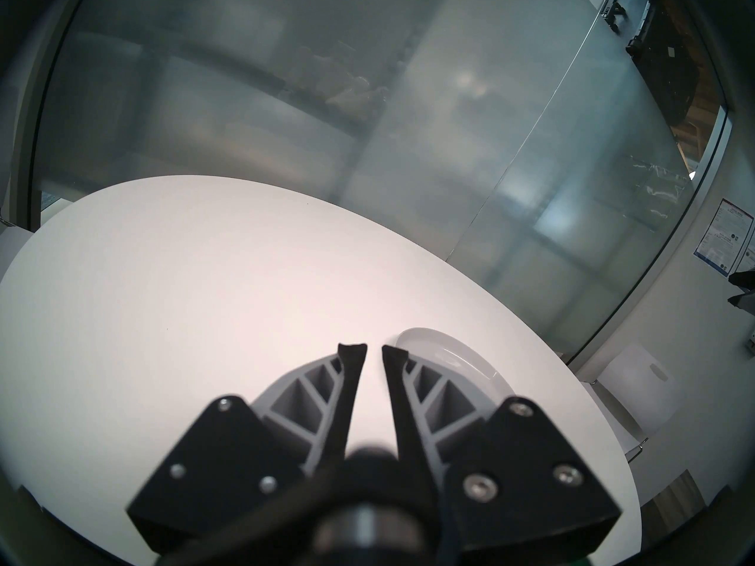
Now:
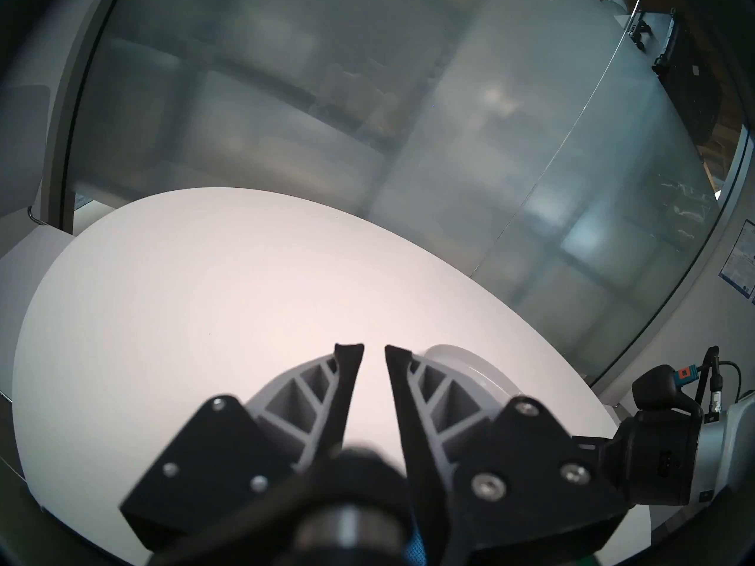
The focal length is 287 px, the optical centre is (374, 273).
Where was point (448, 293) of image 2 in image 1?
[425, 277]
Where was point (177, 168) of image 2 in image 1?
[143, 159]
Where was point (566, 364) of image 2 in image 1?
[542, 342]
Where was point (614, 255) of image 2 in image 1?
[586, 236]
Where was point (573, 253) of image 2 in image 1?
[546, 234]
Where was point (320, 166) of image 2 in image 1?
[291, 152]
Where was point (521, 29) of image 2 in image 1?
[493, 11]
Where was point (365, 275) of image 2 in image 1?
[339, 261]
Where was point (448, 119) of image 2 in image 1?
[419, 102]
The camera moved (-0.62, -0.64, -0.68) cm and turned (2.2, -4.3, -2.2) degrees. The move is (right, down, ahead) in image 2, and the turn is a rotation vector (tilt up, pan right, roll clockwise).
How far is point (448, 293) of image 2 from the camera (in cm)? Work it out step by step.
Same point in image 1: (425, 277)
Lens distortion: small
With the camera's turn undone = (425, 277) rotated by (-2.2, 4.3, 2.2) degrees = (447, 291)
Parallax in y = 291 - 293 = -2 px, too small to triangulate
Estimated depth ≈ 63.2 cm
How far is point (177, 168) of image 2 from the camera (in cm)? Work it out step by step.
Same point in image 1: (143, 159)
Lens distortion: too large to triangulate
Estimated depth ≈ 75.2 cm
